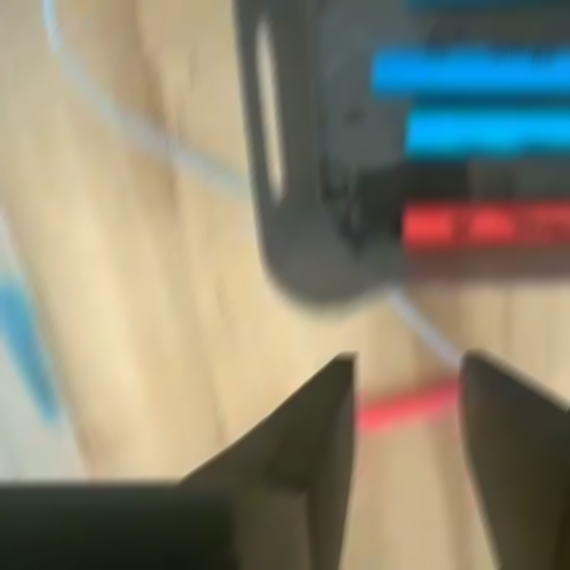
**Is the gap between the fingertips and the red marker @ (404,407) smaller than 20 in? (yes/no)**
Yes.

